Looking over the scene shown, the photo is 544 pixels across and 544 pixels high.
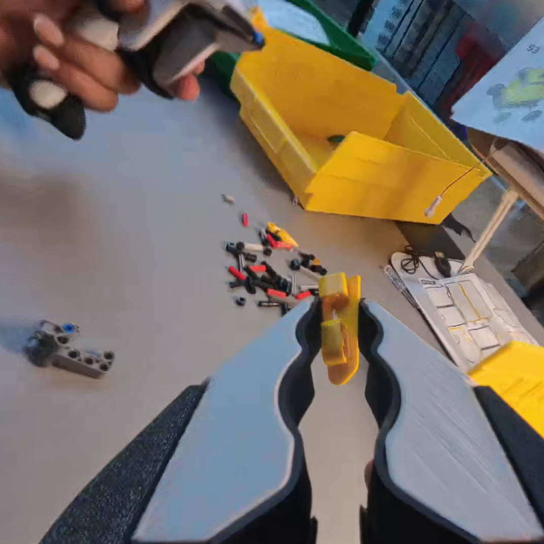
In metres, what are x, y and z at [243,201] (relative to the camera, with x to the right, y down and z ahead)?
(-0.022, -0.064, 0.443)

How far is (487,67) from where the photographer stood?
178.83 inches

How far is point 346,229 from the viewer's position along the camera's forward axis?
49.1cm

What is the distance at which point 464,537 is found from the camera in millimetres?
53

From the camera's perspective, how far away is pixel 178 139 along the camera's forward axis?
47.9cm

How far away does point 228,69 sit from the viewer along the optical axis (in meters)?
0.593

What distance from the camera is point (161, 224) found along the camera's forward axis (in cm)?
36.4

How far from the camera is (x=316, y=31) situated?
72.7cm

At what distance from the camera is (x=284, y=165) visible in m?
0.480

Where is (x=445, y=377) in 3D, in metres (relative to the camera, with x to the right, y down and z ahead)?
(0.041, 0.025, 0.088)

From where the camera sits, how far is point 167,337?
0.281 meters
